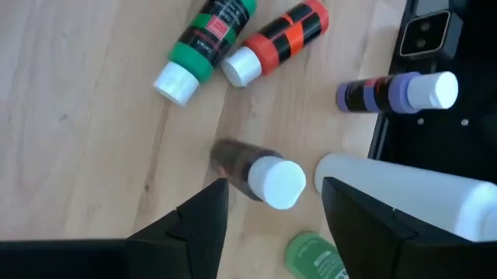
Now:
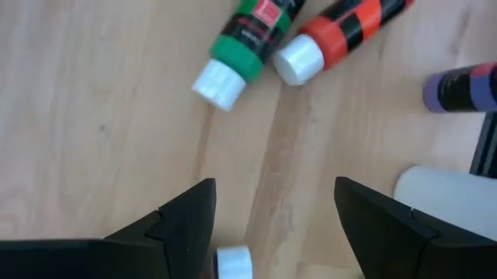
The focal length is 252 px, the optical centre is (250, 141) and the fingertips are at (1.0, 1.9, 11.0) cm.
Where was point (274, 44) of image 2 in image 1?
[223, 53]
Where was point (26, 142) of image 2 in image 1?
out of view
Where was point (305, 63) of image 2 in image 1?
[247, 69]
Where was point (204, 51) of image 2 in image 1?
[162, 53]
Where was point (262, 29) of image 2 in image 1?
[214, 40]
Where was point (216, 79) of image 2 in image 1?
[174, 79]
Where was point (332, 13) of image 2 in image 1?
[268, 32]
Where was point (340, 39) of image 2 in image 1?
[274, 53]
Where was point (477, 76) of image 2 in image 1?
[367, 87]
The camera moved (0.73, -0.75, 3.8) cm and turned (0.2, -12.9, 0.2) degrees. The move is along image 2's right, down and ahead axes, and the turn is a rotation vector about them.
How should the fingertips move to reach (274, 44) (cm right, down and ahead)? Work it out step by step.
Match in image 1: (223, 53)
Lens distortion: small
Corrected for the turn = (223, 53) rotated by (-0.2, 12.9, -0.2) degrees = (280, 54)
Parallax in y = 54 - 44 = 10 px
Pixels from centre = 54 - 141 = -87 px
Depth = (focal length * move down - pixels from centre * move ahead) / parallax = (252 * (-0.75) - (-87) * 3.8) / 10 = (-189 - (-330.6)) / 10 = 141.6 / 10 = 14.2 cm
Right of the camera = (x - centre x) * depth / focal length = (274 - 250) * 14.2 / 252 = 1.4 cm
Down from the camera = (y - centre y) * depth / focal length = (44 - 141) * 14.2 / 252 = -5.5 cm
From the fingertips = (right, down, depth) - fingertips = (1.4, -5.5, 14.2) - (1.0, 1.9, 11.0) = (0.4, -7.4, 3.2) cm
Between the fingers? no
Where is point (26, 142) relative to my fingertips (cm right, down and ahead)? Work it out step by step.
Match in image 1: out of view, so can't triangulate
Depth ≈ 15.5 cm
Right of the camera ≈ -14.0 cm
Down from the camera ≈ 0.0 cm
From the fingertips = (right, down, depth) - fingertips = (-14.0, 0.0, 15.5) - (1.0, 1.9, 11.0) = (-15.0, -1.9, 4.5) cm
Between the fingers? no
